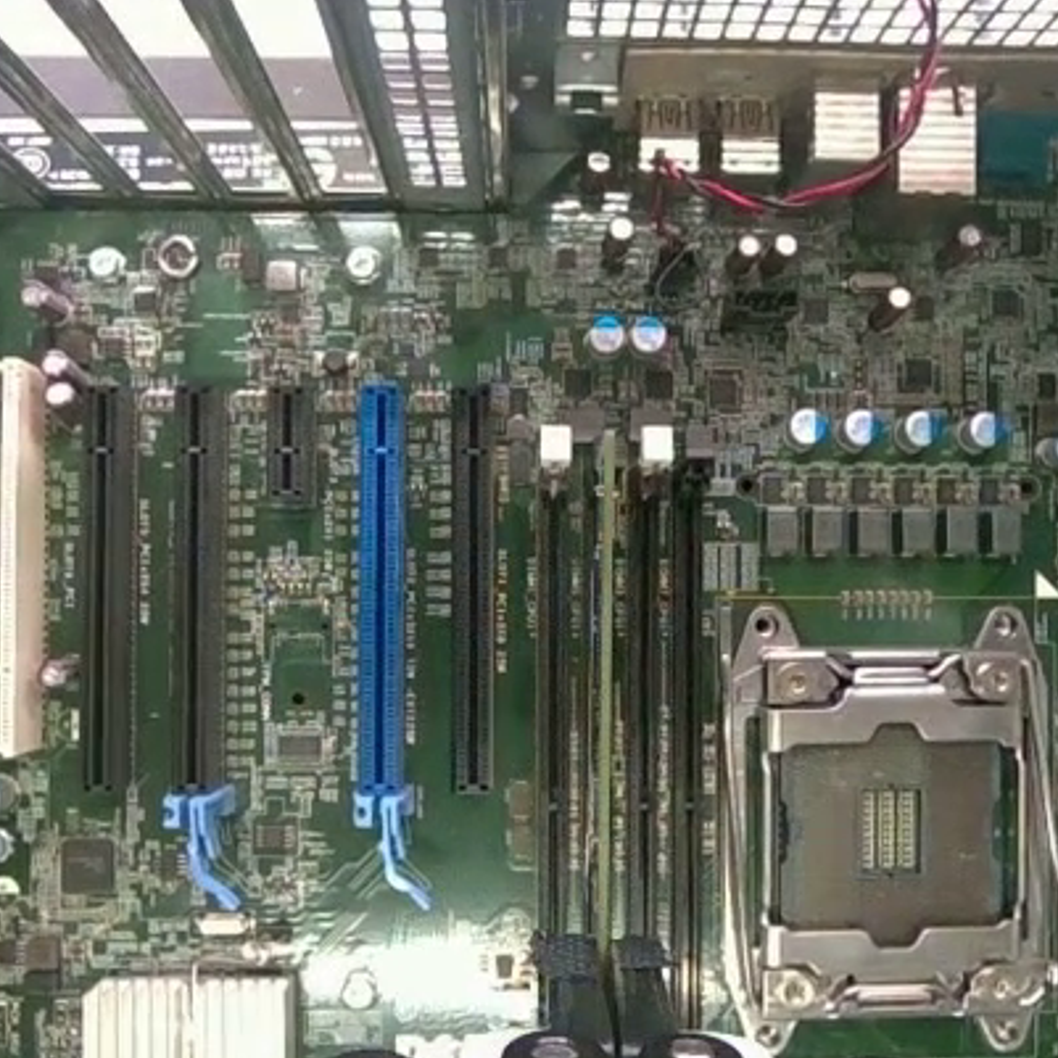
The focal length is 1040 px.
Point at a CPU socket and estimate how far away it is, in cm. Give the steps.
Pixel: (895, 879)
Endpoints: (896, 1013), (901, 649)
Apparent span = √((901 − 896)² + (1013 − 649)²) = 364 px
Actual span ≈ 8.4 cm
Distance = focal length × actual span ÷ apparent span = 1040 × 8.4 ÷ 364 = 24.0 cm
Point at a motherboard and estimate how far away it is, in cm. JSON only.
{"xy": [397, 602], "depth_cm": 23.5}
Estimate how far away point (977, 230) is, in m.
0.23
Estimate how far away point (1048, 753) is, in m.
0.24
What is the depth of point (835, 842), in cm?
23.9
